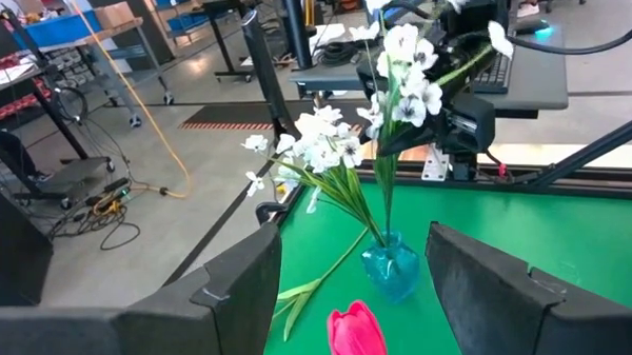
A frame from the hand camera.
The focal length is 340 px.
What is the distance between the camera and the point at (x=114, y=154)?
1: 1.59 metres
2: 3.40 metres
3: 0.35 metres
4: 0.74 metres
Answer: 2
What is the distance between the camera and the teal vase @ (x=391, y=272)?
1: 0.50 metres
2: 1.89 metres
3: 0.25 metres
4: 0.97 metres
Answer: 1
What is the distance between the camera and the point at (x=439, y=255)?
1: 0.20 metres
2: 0.10 metres
3: 0.04 metres
Answer: 2
What is the distance between the camera and the point at (x=590, y=40)?
1: 3.19 metres
2: 5.26 metres
Answer: 1
What is the distance between the camera and the point at (x=7, y=155)?
1: 1.78 metres
2: 2.71 metres
Answer: 2
What is the distance between the camera and the point at (x=39, y=283)?
1: 2.08 metres
2: 1.16 metres
3: 0.65 metres
Answer: 1
Distance from the point at (x=114, y=154) to the teal vase @ (x=391, y=272)?
1: 0.79 metres
2: 3.60 metres
3: 0.37 metres
4: 1.69 metres
Answer: 2
